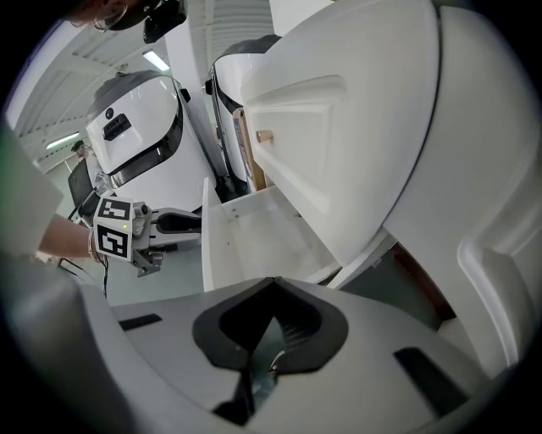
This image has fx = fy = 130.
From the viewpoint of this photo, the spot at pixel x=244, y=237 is 16.9 in away.
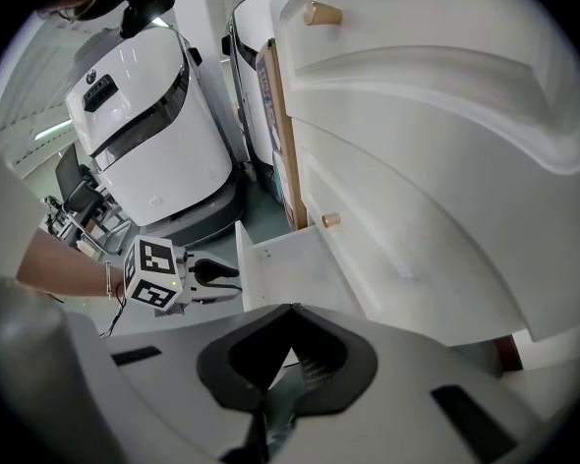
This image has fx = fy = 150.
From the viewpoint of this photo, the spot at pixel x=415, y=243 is 3.7 in away.
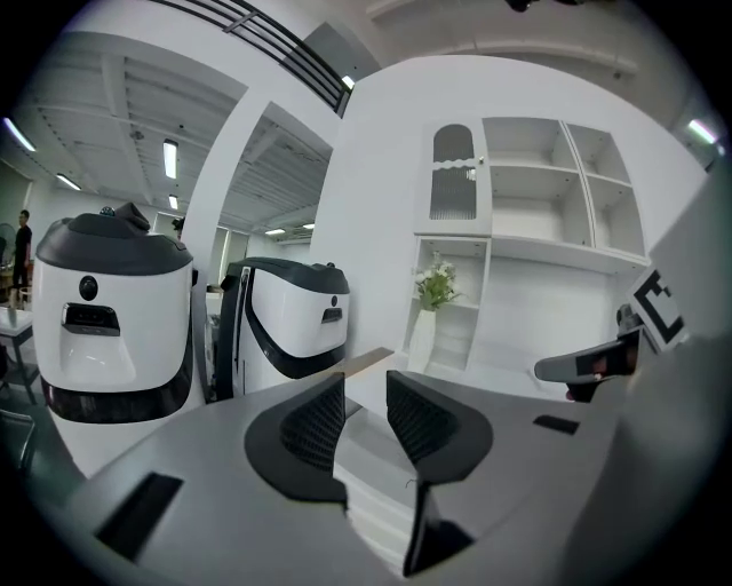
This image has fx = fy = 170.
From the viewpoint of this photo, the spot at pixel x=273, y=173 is 89.4 in away.
